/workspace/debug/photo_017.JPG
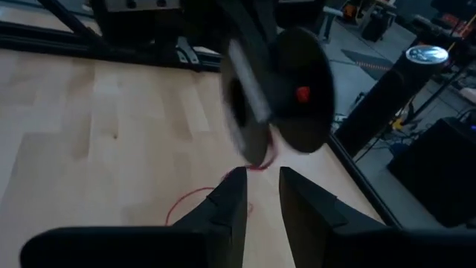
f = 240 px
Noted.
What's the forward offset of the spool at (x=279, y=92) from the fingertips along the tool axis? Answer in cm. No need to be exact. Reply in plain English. Around 3cm forward.
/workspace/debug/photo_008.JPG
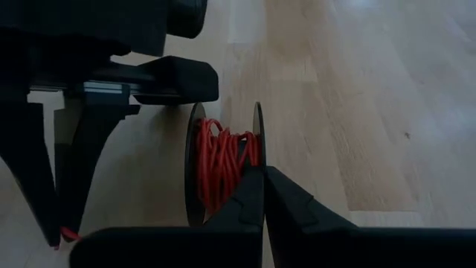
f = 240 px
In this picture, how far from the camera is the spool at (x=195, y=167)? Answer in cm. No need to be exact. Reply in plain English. Roughly 11cm from the viewpoint.
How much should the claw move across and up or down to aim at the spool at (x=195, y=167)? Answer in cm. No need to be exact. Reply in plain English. Move the gripper 3cm to the left and 0cm up.
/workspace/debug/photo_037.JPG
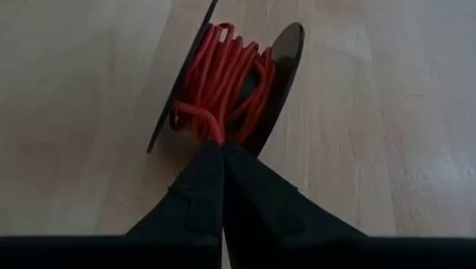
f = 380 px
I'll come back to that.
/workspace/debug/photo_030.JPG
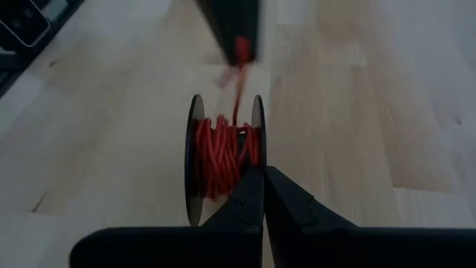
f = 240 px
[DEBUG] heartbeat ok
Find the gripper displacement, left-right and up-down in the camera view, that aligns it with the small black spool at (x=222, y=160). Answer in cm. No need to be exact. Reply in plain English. Shift 2cm to the left and 1cm up.
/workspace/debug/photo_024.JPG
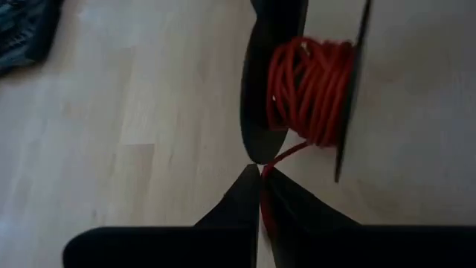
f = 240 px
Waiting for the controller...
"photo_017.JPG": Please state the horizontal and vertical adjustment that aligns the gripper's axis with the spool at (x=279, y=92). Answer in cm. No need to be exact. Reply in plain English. I'd say 1cm to the right and 3cm up.
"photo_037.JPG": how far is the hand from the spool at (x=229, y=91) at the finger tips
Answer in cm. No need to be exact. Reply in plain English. The spool at (x=229, y=91) is 4cm away.
